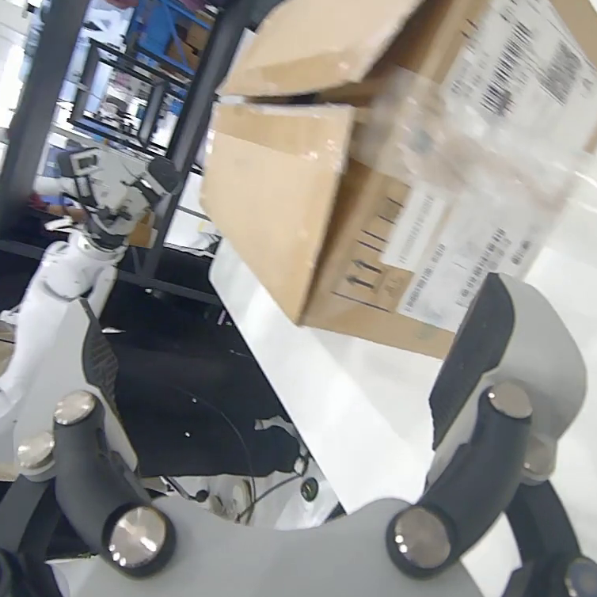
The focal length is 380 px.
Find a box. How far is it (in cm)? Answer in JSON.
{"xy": [314, 188], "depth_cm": 21.5}
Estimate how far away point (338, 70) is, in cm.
20.6
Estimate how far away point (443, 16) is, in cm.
18.7
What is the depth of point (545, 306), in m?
0.087
